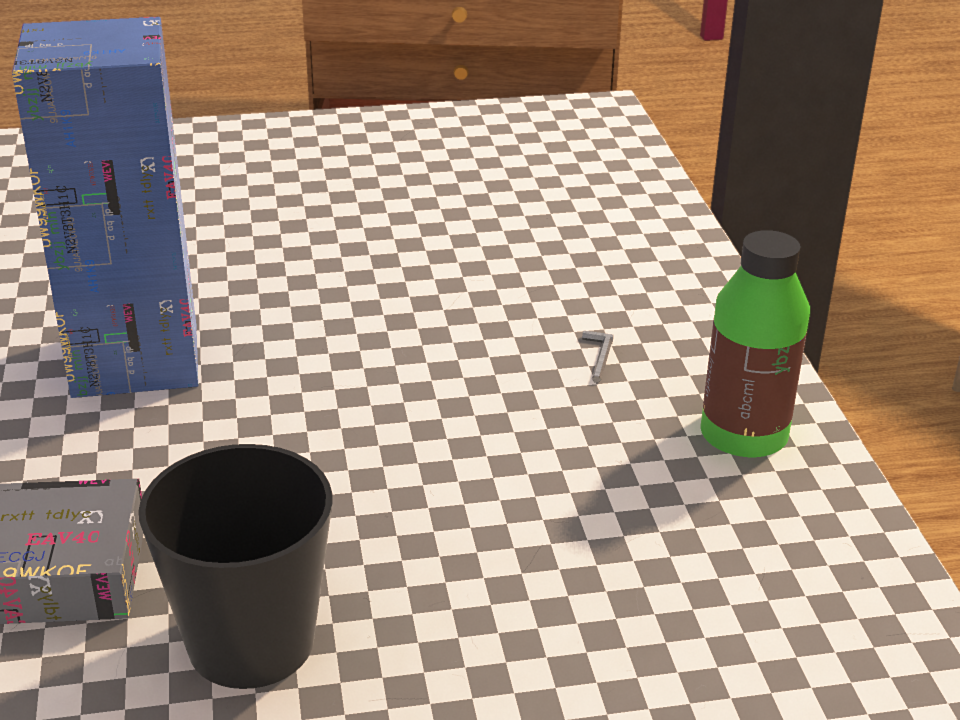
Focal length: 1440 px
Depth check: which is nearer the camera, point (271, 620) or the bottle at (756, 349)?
point (271, 620)
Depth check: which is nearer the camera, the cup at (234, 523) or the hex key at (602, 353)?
the cup
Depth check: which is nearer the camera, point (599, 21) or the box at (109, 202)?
the box at (109, 202)
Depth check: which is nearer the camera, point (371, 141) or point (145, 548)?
point (145, 548)
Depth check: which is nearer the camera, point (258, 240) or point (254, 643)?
point (254, 643)
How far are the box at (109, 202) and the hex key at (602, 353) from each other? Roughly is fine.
around 31cm
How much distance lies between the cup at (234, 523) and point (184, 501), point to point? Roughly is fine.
around 3cm
